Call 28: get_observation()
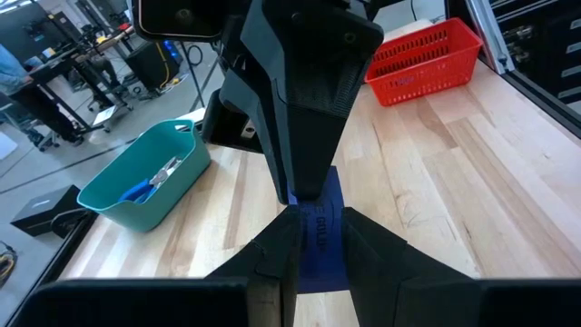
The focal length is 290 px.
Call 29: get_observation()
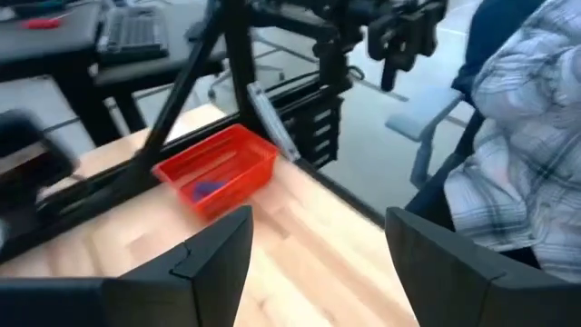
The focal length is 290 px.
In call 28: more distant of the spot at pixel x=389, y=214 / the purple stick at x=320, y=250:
spot at pixel x=389, y=214
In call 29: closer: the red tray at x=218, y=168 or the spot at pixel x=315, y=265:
spot at pixel x=315, y=265
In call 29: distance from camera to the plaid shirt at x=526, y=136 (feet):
1.9
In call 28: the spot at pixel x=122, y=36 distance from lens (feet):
11.9
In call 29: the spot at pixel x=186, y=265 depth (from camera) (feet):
0.2
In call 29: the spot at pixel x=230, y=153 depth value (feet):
1.8
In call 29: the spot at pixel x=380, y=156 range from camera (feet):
4.7
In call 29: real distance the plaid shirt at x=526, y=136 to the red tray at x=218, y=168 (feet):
2.0
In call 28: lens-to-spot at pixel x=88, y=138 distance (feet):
12.2
